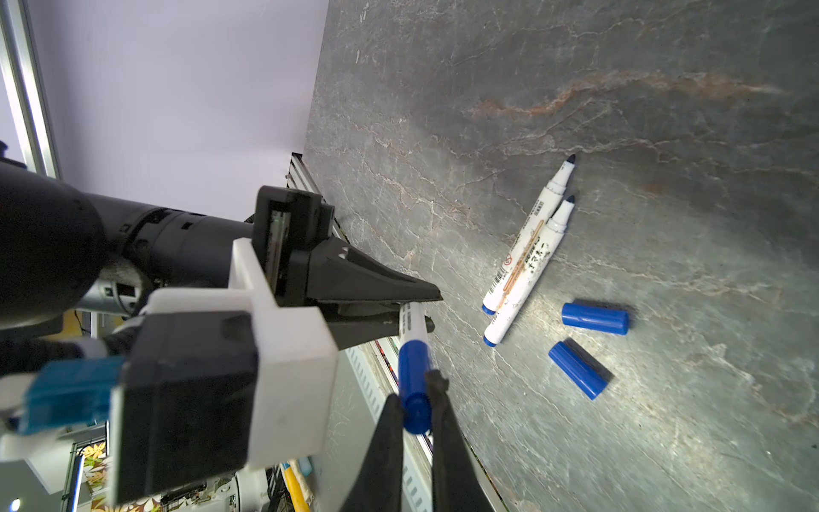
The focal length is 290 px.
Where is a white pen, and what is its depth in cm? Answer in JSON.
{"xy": [550, 235], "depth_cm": 19.4}
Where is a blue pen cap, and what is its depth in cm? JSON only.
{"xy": [413, 354], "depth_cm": 10.9}
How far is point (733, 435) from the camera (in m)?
0.139
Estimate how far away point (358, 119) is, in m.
0.424
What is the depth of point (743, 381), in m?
0.136
